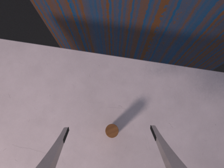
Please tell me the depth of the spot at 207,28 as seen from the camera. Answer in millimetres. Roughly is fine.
547

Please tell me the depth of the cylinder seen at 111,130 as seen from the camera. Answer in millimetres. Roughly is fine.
229

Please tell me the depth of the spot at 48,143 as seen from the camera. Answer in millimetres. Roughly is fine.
276

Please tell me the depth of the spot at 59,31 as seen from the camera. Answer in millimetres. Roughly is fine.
736

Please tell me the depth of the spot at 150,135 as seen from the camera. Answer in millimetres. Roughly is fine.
279

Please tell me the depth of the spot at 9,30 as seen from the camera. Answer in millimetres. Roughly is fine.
1446

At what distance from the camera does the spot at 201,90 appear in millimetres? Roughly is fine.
306

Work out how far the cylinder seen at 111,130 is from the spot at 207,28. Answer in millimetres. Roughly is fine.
569

